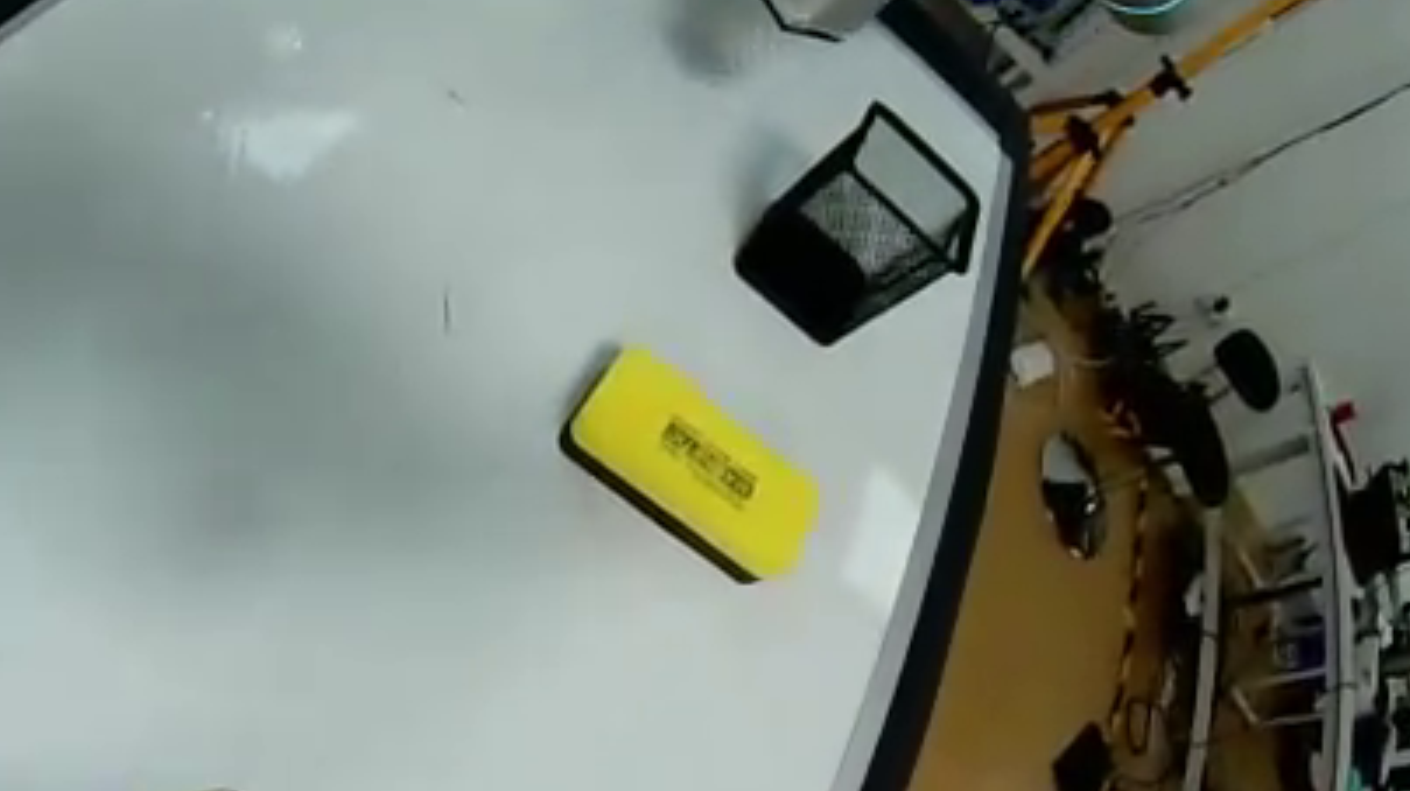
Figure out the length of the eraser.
Roughly 11.3 cm at its longest.
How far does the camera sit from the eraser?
I'd estimate 29.6 cm.
